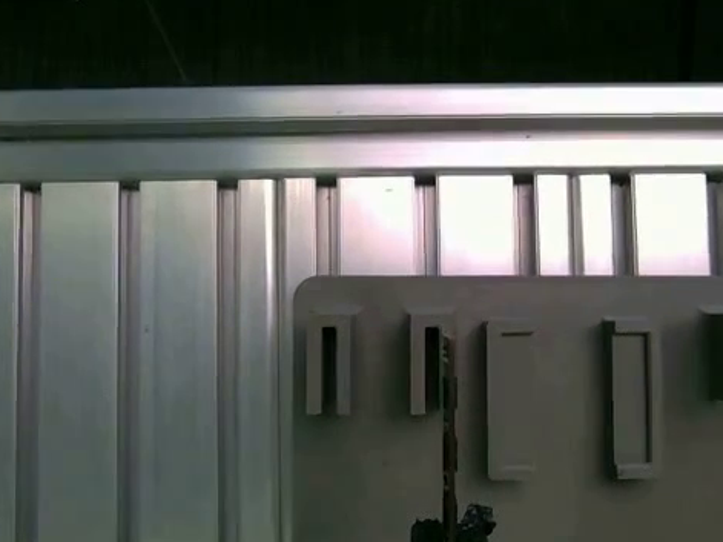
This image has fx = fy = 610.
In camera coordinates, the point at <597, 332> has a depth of 23 centimeters.
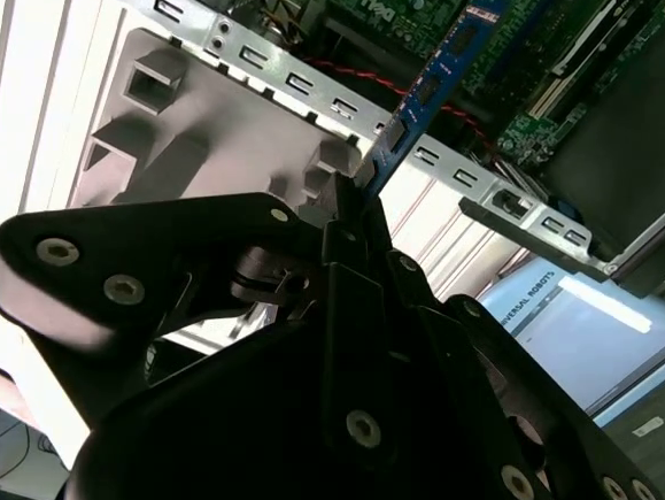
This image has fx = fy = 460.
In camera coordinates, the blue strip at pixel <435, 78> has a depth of 14 centimeters.
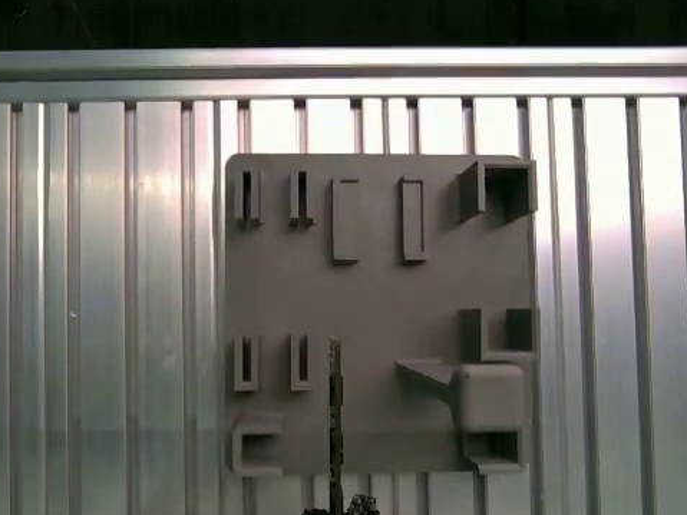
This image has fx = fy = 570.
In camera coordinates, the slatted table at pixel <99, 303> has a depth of 37 centimeters.
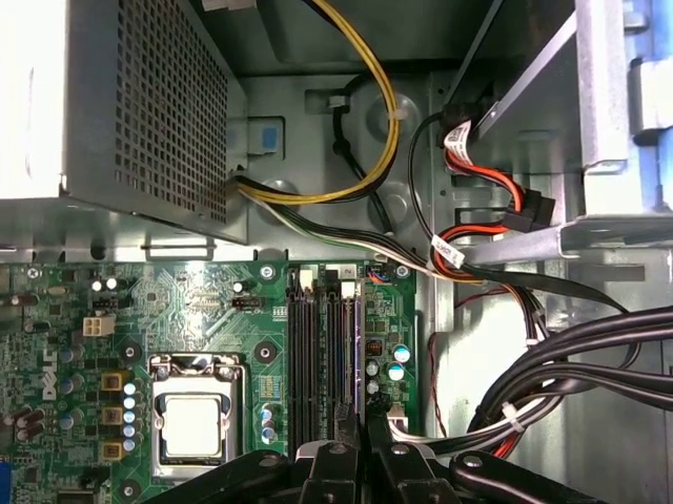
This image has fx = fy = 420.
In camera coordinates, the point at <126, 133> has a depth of 11 centimeters.
